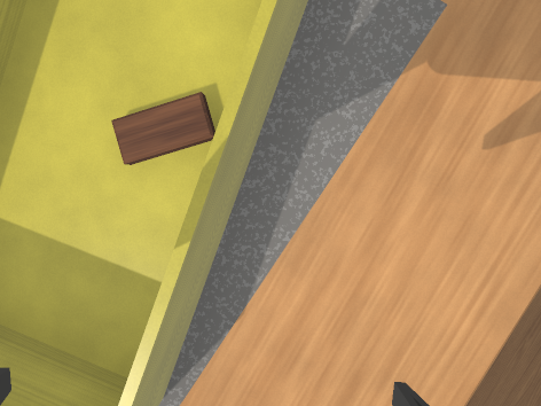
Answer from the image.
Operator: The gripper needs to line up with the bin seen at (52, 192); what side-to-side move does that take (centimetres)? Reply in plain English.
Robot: The horizontal offset in the image from the tool tip to the bin seen at (52, 192) is 10 cm left.
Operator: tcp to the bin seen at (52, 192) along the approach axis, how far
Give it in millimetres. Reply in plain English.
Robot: Moving straight along its axis, the tool tip reaches the level of the bin seen at (52, 192) after 141 mm.
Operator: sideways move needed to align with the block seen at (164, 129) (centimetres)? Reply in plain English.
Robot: The left/right displacement of the block seen at (164, 129) relative to the tool tip is 3 cm left.
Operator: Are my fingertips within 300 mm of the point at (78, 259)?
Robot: yes
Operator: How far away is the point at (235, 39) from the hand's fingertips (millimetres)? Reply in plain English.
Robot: The Euclidean distance from the gripper fingertips to the point at (235, 39) is 178 mm.
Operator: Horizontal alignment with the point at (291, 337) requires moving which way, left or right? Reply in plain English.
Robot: To center on the point at (291, 337), the arm must translate right.
